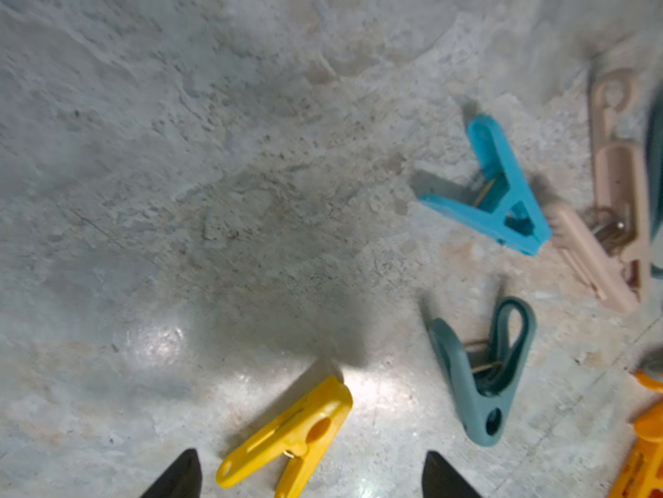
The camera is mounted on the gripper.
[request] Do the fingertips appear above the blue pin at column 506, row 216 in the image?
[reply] no
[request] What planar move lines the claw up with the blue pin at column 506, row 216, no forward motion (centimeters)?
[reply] 6.9cm right, then 5.7cm up
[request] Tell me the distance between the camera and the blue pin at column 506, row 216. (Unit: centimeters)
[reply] 11.0cm
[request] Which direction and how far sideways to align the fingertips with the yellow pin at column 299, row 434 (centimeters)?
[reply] 0.4cm left
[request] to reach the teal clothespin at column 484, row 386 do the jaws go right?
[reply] yes
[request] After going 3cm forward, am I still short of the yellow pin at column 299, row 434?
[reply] no
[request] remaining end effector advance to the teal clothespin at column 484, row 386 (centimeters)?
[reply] 2.7cm
